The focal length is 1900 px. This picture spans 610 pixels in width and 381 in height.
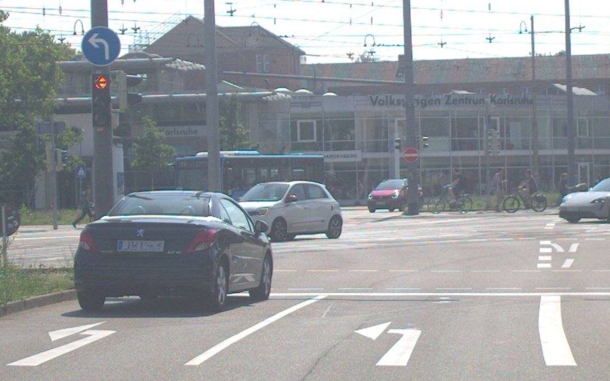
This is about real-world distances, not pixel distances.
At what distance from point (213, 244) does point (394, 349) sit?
5057 mm

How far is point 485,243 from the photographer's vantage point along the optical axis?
4198cm

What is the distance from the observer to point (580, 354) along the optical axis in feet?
53.8

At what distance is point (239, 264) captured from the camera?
21.7m

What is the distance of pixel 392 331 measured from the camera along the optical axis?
19.0 metres

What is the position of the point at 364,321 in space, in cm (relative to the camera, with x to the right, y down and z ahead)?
(64, 139, 2027)

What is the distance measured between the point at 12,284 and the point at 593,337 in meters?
6.93

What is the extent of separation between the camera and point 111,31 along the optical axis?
94.6 feet

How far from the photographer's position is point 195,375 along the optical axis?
579 inches

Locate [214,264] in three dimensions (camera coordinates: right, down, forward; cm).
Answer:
(-102, 82, 2138)

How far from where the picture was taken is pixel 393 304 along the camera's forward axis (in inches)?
912

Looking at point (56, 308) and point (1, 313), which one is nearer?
point (1, 313)

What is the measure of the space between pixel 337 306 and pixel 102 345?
5640 millimetres

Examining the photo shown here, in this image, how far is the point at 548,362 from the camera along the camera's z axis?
625 inches

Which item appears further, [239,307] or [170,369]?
[239,307]

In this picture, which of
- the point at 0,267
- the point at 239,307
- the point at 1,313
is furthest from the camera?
the point at 0,267

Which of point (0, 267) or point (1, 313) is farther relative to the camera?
point (0, 267)

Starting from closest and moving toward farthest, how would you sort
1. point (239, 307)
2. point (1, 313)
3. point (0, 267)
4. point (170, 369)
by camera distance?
point (170, 369), point (1, 313), point (239, 307), point (0, 267)

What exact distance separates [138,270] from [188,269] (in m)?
0.56

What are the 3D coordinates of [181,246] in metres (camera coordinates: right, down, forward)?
(-1.38, 0.62, 21.27)

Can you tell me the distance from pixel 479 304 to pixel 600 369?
7.64 m

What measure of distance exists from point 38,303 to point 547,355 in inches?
294

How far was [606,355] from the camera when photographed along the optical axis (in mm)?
16436
